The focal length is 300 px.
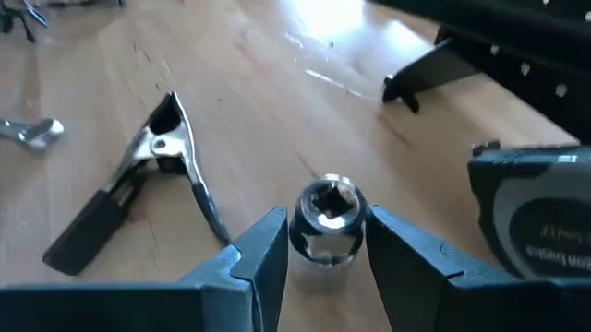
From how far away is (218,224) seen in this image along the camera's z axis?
14.0cm

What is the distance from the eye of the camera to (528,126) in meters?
0.21

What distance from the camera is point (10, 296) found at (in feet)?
0.11

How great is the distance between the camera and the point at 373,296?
0.13 meters

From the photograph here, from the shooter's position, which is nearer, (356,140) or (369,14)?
(356,140)

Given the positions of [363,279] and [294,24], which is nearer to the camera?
[363,279]

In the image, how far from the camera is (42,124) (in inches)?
7.04

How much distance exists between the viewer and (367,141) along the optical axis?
192 mm

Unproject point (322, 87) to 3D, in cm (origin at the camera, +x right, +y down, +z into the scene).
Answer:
(1.6, -6.1, 22.5)

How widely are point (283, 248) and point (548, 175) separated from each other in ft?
0.28

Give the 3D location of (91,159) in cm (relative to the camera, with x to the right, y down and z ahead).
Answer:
(-12.2, -0.5, 17.3)

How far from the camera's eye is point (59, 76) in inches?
8.65

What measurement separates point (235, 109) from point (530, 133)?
20.4 centimetres

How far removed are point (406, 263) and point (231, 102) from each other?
0.560 feet

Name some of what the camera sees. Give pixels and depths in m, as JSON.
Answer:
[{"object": "spring clamp", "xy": [138, 180], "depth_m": 0.154}, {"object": "small silver socket", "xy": [324, 221], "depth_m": 0.092}, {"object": "tape measure", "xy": [536, 217], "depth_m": 0.099}]

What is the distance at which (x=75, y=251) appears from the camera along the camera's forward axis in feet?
0.42

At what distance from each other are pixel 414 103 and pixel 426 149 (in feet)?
0.14

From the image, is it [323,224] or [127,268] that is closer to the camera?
[323,224]
